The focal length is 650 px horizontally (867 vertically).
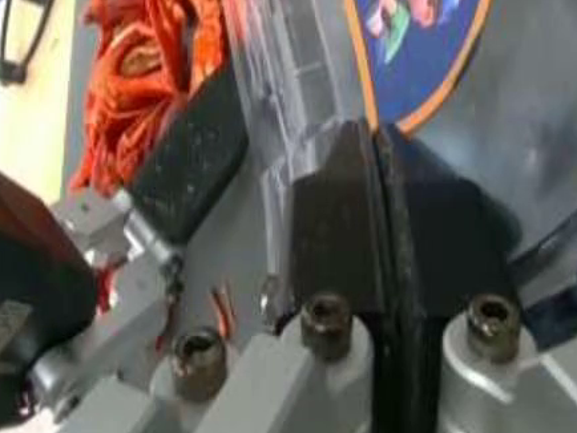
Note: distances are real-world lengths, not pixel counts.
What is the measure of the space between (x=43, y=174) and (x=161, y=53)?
0.915ft

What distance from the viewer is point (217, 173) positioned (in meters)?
0.197

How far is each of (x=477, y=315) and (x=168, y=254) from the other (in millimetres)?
123

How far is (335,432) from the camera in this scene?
3.42 inches

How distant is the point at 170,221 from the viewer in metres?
0.194

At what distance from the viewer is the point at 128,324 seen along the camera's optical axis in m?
0.178

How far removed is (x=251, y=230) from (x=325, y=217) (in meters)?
0.118

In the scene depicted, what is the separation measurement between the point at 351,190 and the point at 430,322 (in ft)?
0.098

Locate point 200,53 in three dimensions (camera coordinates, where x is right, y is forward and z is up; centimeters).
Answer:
(-3.3, 24.7, 4.7)

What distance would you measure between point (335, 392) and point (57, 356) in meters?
0.099

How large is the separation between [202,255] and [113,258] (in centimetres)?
7.1

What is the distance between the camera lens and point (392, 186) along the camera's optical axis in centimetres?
11.6

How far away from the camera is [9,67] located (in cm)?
61.9

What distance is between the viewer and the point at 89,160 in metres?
0.314

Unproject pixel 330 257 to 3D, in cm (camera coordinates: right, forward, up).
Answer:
(0.7, 10.4, -0.5)

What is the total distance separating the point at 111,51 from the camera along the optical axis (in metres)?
0.297

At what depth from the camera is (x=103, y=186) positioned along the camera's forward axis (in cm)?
29.1

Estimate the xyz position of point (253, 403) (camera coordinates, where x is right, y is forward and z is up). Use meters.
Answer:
(-0.004, 0.075, -0.016)
